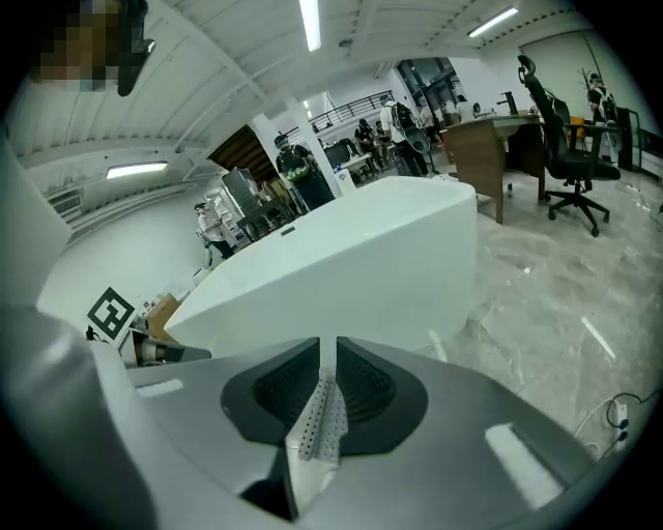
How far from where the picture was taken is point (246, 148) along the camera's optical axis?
331.1cm

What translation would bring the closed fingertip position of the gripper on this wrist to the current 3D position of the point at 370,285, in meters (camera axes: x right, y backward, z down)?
(0.114, -0.285, 0.008)

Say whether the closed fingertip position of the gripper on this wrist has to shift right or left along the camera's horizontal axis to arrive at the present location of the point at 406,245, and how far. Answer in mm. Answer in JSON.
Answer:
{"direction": "right", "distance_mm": 187}

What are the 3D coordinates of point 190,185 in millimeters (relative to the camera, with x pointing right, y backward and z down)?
(-3934, -3329, -2150)

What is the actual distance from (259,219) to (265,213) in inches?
17.51

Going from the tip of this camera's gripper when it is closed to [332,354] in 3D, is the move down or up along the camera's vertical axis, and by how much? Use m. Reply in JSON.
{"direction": "down", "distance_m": 0.303}

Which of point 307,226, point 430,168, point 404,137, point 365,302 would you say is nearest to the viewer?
point 365,302

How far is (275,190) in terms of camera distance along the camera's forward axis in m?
3.101

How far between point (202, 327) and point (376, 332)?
0.650 metres

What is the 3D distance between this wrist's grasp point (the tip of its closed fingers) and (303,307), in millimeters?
339

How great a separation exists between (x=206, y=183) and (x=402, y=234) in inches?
252.80

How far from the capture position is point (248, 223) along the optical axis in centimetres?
301.7

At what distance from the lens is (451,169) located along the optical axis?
2.435m

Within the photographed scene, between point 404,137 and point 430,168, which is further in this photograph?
point 430,168

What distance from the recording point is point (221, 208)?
4799 mm

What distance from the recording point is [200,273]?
2.940 m

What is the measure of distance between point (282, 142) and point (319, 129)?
6393 millimetres

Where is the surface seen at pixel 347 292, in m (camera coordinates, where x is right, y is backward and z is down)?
(0.050, -0.404, 0.082)

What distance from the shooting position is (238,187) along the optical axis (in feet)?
10.602

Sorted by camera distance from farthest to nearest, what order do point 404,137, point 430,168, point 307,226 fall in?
1. point 430,168
2. point 404,137
3. point 307,226

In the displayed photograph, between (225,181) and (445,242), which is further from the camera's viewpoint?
(225,181)

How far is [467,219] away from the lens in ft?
1.000

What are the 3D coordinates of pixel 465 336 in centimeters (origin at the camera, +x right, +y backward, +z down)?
(56.8, -49.0, 31.4)

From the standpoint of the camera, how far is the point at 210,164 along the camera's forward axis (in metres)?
3.270

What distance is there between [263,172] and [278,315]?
5115 mm

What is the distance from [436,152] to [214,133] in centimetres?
495.0

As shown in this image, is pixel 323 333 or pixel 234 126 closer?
pixel 323 333
